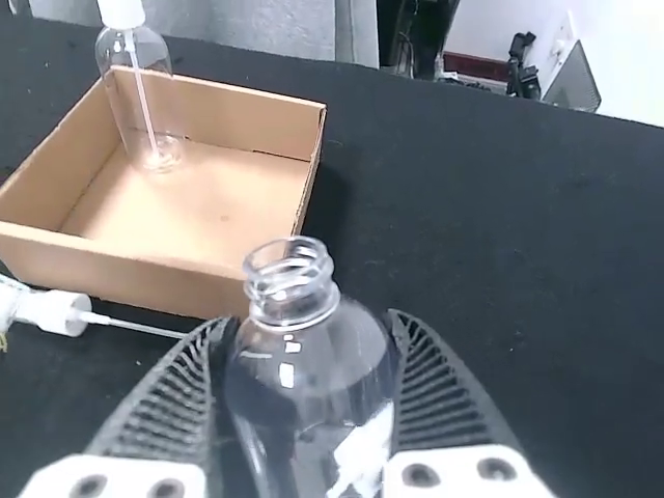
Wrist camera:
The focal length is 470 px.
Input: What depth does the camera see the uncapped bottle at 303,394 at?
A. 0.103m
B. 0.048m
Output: A
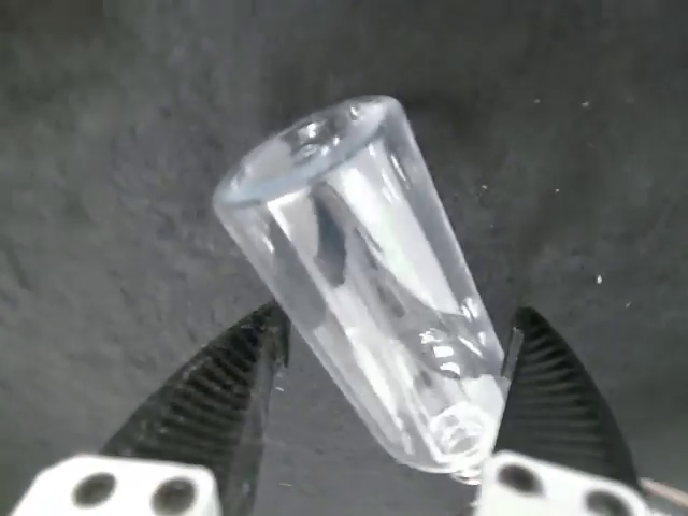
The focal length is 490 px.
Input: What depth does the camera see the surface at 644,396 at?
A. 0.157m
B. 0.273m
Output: A
